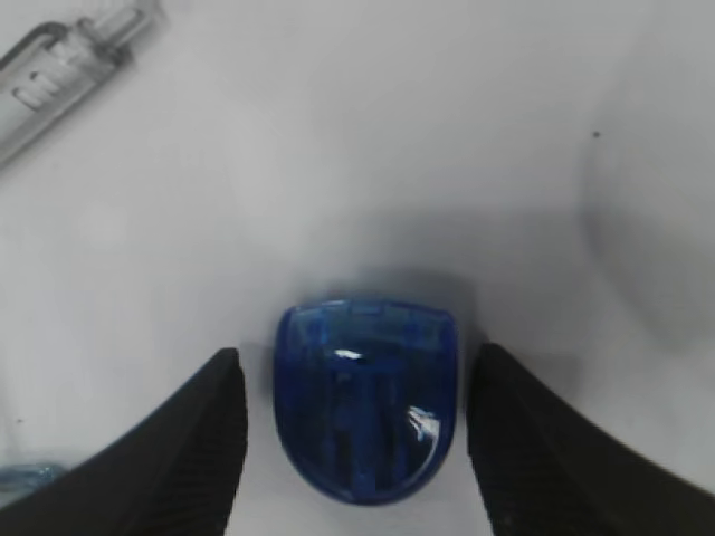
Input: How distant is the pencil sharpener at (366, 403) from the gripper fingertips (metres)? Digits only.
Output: 0.014
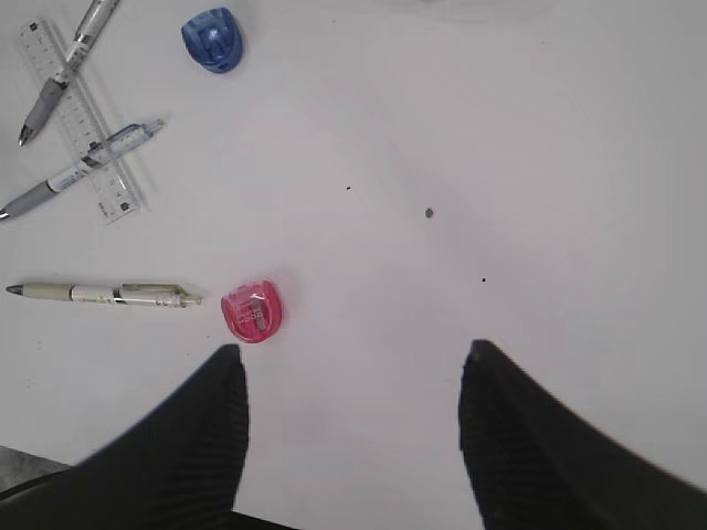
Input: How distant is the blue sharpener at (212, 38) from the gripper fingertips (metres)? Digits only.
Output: 0.321
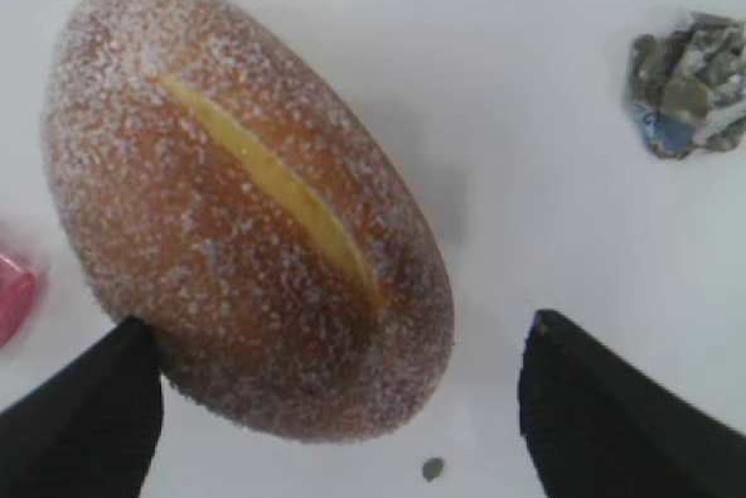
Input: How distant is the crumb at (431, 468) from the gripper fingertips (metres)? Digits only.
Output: 0.083
